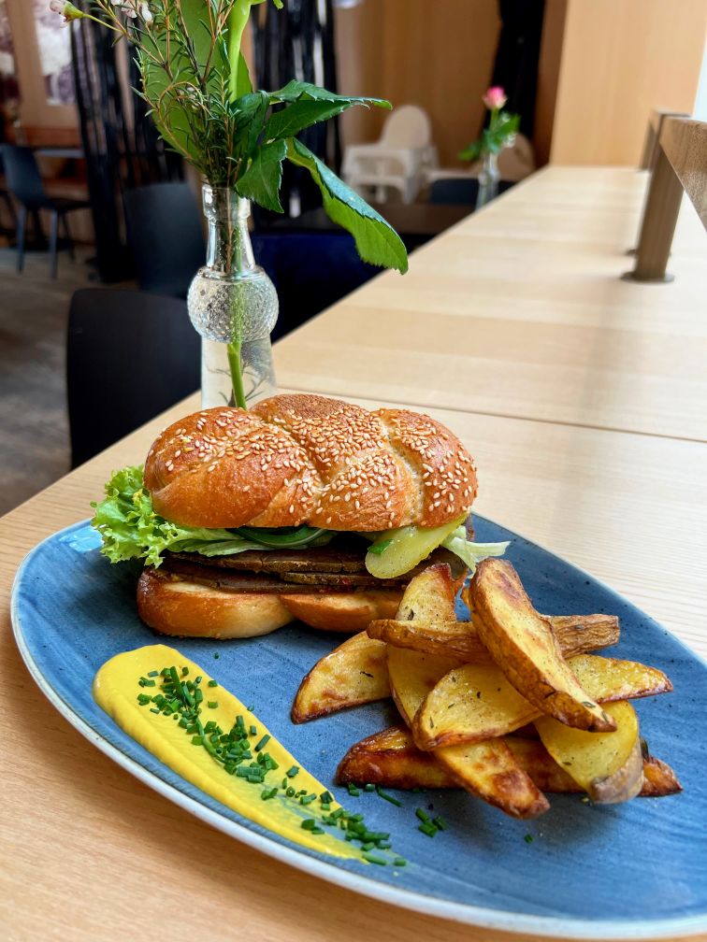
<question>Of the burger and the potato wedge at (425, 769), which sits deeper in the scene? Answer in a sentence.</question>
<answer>The burger is further.</answer>
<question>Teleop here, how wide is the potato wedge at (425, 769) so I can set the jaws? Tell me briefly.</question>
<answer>Around 23 mm across.</answer>
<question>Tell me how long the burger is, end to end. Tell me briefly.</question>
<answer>Roughly 153 mm at its longest.</answer>
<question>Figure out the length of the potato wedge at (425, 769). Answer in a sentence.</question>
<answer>I'd say 111 mm.</answer>
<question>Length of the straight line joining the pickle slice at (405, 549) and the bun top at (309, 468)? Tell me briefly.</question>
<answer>51 mm</answer>
